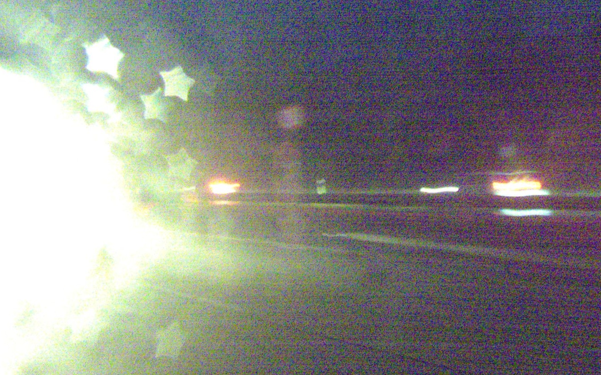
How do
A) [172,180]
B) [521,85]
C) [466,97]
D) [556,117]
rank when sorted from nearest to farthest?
[556,117] → [466,97] → [521,85] → [172,180]

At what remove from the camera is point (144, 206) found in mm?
16440

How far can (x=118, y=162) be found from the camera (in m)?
60.3

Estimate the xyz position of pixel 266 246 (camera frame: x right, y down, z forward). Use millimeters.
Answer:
(-834, 1394, 11020)

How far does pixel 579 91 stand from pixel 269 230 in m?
26.9

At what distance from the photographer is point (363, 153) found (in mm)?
34356

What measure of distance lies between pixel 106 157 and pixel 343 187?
42880mm

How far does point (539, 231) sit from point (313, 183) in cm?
2497

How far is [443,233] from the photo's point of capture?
30.3ft

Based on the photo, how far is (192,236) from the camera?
13.3m

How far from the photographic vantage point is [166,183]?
45354mm

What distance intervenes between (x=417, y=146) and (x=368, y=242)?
2195 centimetres

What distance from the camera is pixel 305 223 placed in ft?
43.9

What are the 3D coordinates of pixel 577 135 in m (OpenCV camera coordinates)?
(14.64, -2.66, 23.41)

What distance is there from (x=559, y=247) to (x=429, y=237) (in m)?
2.48

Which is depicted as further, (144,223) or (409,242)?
(144,223)

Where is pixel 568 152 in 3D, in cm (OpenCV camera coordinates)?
(1396, -179, 2309)

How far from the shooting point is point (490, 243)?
8.46 meters

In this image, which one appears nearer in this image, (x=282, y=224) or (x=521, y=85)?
(x=282, y=224)

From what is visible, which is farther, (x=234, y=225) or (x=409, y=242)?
(x=234, y=225)

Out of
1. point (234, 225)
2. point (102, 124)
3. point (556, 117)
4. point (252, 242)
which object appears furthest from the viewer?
point (102, 124)

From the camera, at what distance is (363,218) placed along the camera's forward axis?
10.1 meters

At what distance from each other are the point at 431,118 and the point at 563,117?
10113 mm
